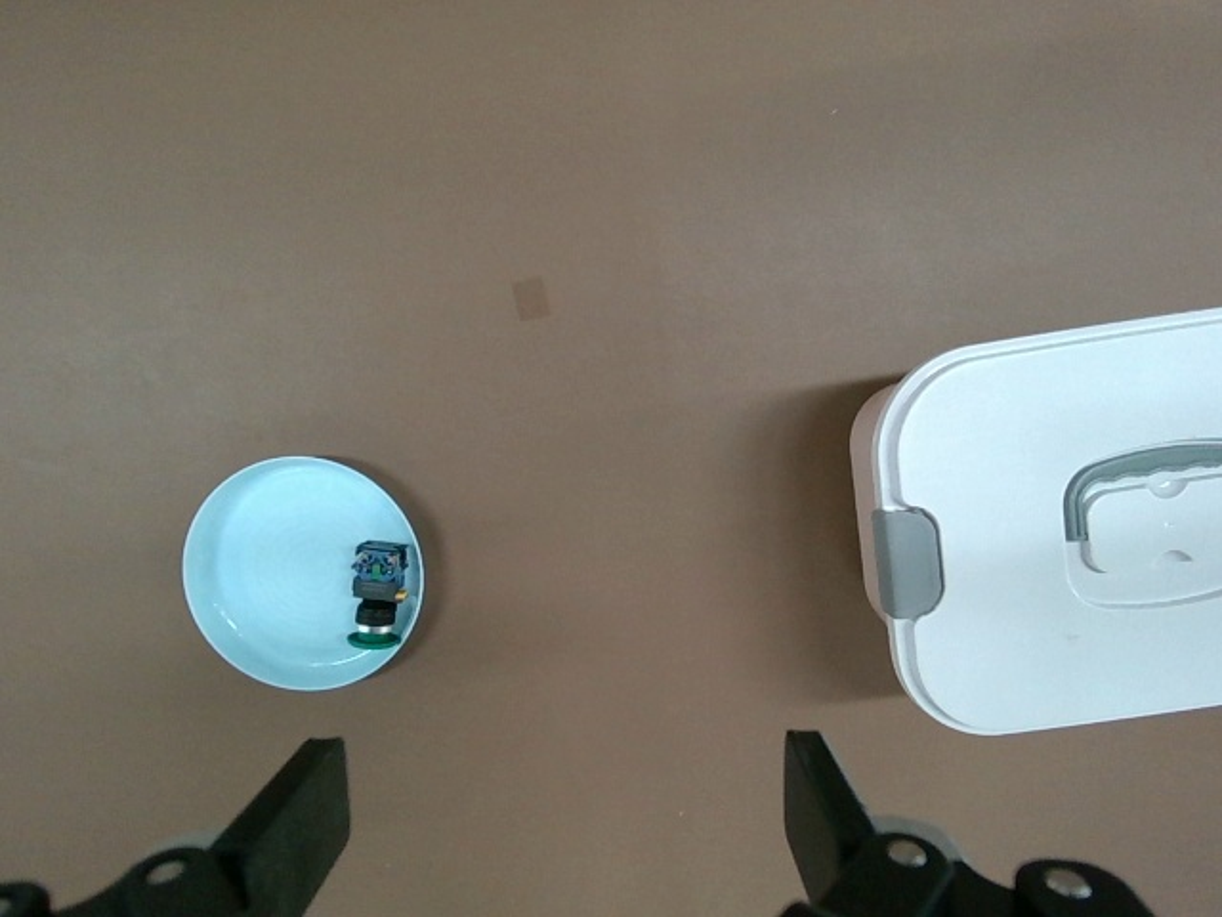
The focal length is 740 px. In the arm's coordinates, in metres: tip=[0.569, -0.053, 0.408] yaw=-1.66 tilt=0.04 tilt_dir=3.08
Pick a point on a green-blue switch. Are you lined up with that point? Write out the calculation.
Green-blue switch: at (380, 595)
Going straight down, the gripper lands at: (603, 478)
Offset right in the image ≈ -0.169 m
Offset up in the image ≈ -0.080 m
Image right, in the arm's axes = (cos(yaw), sin(yaw)) = (cos(-1.66), sin(-1.66)) = (-0.089, -0.996)
Image up, in the arm's axes = (-sin(yaw), cos(yaw)) = (0.996, -0.089)
Move = offset right × image right + offset up × image up = -0.169 × (-0.089, -0.996) + (-0.080) × (0.996, -0.089) = (-0.065, 0.175) m
Goal = tip + move = (0.569, -0.053) + (-0.065, 0.175) = (0.504, 0.122) m
Length of the move = √((-0.065)² + 0.175²) = 0.187 m
Lined up (within 0.02 m)? 0.187 ≥ 0.02, so no
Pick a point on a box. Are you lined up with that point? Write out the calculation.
Box: at (1032, 648)
Going straight down, the gripper lands at: (603, 478)
Offset right in the image ≈ 0.256 m
Offset up in the image ≈ -0.085 m
Image right, in the arm's axes = (cos(yaw), sin(yaw)) = (cos(-1.66), sin(-1.66)) = (-0.089, -0.996)
Image up, in the arm's axes = (-sin(yaw), cos(yaw)) = (0.996, -0.089)
Move = offset right × image right + offset up × image up = 0.256 × (-0.089, -0.996) + (-0.085) × (0.996, -0.089) = (-0.107, -0.247) m
Goal = tip + move = (0.569, -0.053) + (-0.107, -0.247) = (0.462, -0.300) m
Length of the move = √((-0.107)² + (-0.247)²) = 0.269 m
Lined up (within 0.02 m)? 0.269 ≥ 0.02, so no
